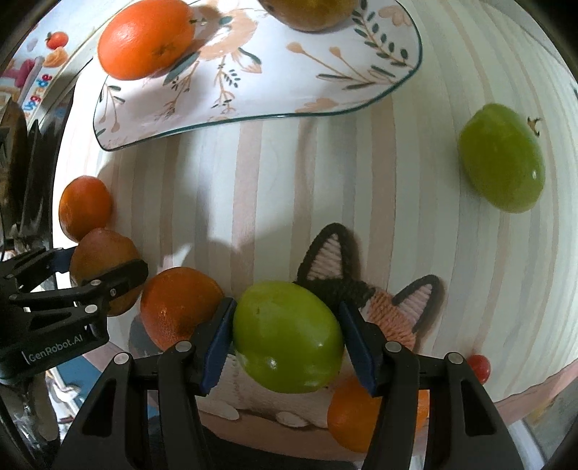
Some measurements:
- In this image, which is closer: the smooth green oval fruit at <287, 336> or the spot at <256, 424>?
- Looking at the smooth green oval fruit at <287, 336> and the spot at <256, 424>, what sits nearer the lens is the smooth green oval fruit at <287, 336>.
- In this image, which is closer: the spot at <198, 376> or the spot at <108, 248>?
- Looking at the spot at <198, 376> and the spot at <108, 248>, what sits nearer the lens is the spot at <198, 376>.
- In this image, which is closer: the spot at <112, 192> or the spot at <215, 195>?
- Looking at the spot at <112, 192> and the spot at <215, 195>, what sits nearer the lens is the spot at <215, 195>.
